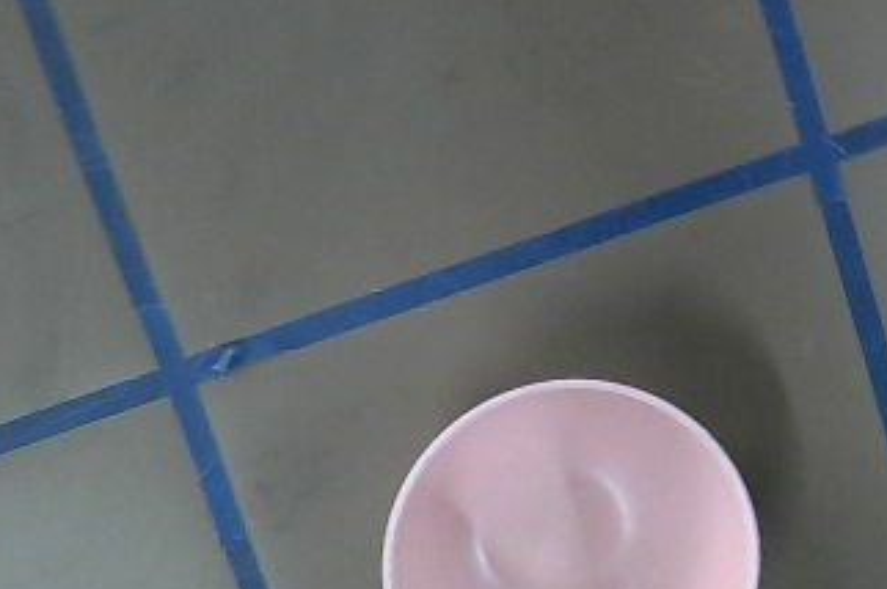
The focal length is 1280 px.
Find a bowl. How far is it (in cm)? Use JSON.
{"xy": [574, 538], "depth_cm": 44.4}
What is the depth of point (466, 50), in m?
0.424
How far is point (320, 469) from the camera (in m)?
0.442
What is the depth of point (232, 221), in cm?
42.8
